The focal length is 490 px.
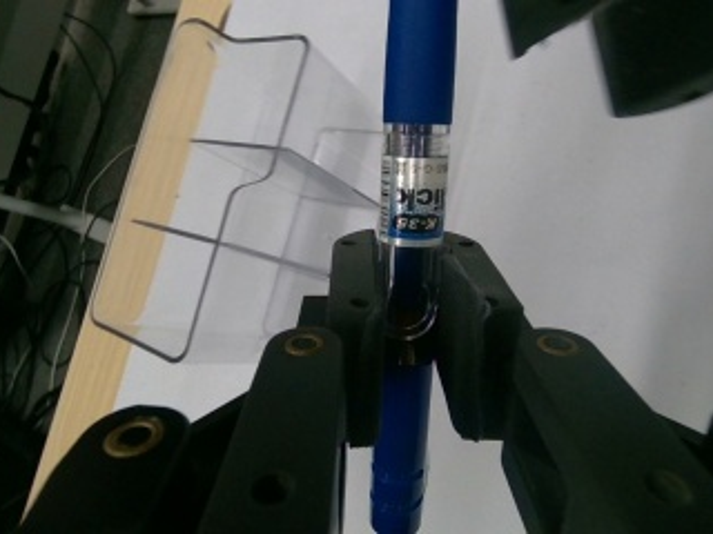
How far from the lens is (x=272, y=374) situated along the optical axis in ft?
0.22

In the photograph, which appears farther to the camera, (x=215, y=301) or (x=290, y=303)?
(x=290, y=303)

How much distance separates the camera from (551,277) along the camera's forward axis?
205 millimetres

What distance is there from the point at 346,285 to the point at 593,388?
4.4cm

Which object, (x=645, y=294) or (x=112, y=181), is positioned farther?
(x=112, y=181)

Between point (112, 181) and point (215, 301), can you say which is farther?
point (112, 181)

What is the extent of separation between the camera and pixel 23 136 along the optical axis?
68.46 inches

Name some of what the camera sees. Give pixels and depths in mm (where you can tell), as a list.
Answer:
- holder (219,190)
- blue pen (417,101): 84 mm

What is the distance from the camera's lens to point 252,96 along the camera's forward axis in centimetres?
23.2

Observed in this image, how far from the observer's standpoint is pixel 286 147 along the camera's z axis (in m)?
0.18

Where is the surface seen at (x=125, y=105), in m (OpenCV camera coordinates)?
(-0.762, -0.536, 1.617)

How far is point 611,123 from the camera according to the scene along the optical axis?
0.667 ft

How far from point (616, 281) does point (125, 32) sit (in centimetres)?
194.6

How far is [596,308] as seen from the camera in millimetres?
194

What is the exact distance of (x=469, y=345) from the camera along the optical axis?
0.272ft

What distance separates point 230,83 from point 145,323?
0.11m

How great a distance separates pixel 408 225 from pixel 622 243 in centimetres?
14.2

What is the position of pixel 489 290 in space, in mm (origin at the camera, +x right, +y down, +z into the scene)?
(23, 4, 82)
